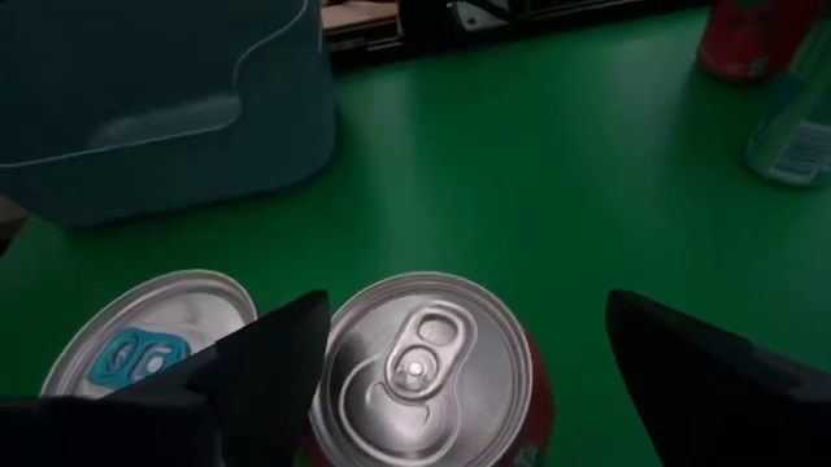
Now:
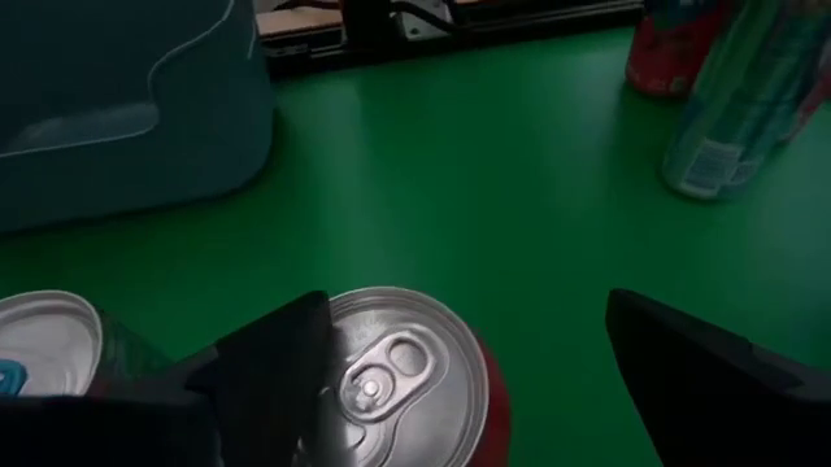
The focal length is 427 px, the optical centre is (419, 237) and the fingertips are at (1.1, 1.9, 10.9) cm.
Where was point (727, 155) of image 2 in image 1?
[829, 137]
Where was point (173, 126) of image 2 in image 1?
[252, 119]
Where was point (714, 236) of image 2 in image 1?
[809, 225]
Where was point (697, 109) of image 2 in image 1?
[794, 91]
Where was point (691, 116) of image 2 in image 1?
[785, 98]
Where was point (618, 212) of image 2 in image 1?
[697, 200]
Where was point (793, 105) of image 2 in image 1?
out of view
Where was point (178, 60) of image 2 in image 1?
[259, 55]
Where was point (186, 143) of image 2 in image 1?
[262, 136]
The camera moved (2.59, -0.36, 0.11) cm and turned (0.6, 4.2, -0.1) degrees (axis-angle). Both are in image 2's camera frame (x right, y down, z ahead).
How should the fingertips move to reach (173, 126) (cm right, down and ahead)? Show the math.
Same point in image 1: (252, 119)
Lens distortion: small
With the camera's turn undone = (252, 119) rotated by (-0.6, -4.2, 0.1) degrees = (216, 120)
Shift in x = 216 - 173 = 43 px
Pixels from centre = 216 - 419 = -203 px
Depth = (focal length × move right - pixels from centre × move ahead) / shift = (427 × 2.59 - (-203) × 0.11) / 43 = (1105.93 - (-22.33)) / 43 = 1128.26 / 43 = 26.2 cm
Right of the camera ≈ -15.2 cm
Down from the camera ≈ -6.9 cm
Offset = (right, down, depth) - fingertips = (-15.2, -6.9, 26.2) - (1.1, 1.9, 10.9) = (-16.3, -8.8, 15.3) cm
Would closing now pinch that exact spot? no
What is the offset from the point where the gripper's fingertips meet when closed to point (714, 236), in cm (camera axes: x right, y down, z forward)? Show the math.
Same point in image 1: (809, 225)
Lens distortion: small
With the camera's turn undone = (809, 225) rotated by (-0.6, -4.2, 0.1) degrees = (755, 231)
Shift in x = 755 - 714 = 41 px
Pixels from centre = 755 - 419 = 336 px
Depth = (focal length × move right - pixels from centre × move ahead) / shift = (427 × 2.59 - 336 × 0.11) / 41 = (1105.93 - 36.96) / 41 = 1068.97 / 41 = 26.1 cm
Right of the camera ≈ 18.3 cm
Down from the camera ≈ 0.0 cm
Offset = (right, down, depth) - fingertips = (18.3, 0.0, 26.1) - (1.1, 1.9, 10.9) = (17.2, -1.9, 15.2) cm
Would closing now pinch that exact spot? no
